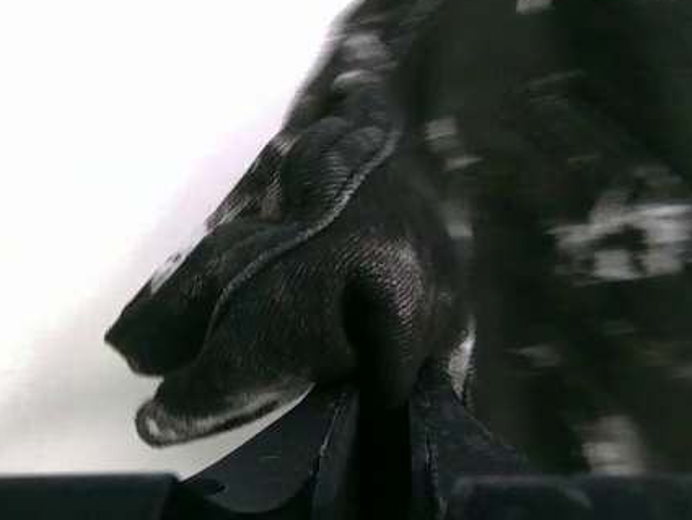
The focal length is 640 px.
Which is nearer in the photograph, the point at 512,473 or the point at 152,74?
the point at 512,473

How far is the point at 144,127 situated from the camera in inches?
11.57

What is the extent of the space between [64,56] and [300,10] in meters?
0.112

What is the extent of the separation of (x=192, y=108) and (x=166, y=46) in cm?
3.0

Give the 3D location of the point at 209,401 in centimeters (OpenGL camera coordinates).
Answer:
(-2.8, -2.9, -13.4)

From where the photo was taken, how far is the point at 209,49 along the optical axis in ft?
1.011

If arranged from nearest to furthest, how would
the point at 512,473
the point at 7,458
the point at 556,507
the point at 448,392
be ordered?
the point at 556,507
the point at 512,473
the point at 448,392
the point at 7,458

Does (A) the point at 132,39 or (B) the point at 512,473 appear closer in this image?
(B) the point at 512,473

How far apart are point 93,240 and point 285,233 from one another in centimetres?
17.3

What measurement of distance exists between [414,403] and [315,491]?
0.115 ft

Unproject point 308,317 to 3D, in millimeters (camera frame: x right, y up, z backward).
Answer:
(-7, -11, -123)

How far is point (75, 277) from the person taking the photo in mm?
272

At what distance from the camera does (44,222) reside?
0.271 metres

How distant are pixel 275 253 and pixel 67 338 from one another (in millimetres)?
172

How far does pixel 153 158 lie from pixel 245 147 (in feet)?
0.132

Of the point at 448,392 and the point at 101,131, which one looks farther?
the point at 101,131

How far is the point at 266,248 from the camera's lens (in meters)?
0.130

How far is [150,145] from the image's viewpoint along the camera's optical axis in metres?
0.294

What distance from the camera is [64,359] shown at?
264 mm

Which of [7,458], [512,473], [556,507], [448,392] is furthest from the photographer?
[7,458]

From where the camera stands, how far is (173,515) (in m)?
0.040

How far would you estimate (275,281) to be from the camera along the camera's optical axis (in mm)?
125

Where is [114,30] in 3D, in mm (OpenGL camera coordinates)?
(-100, 100, -295)
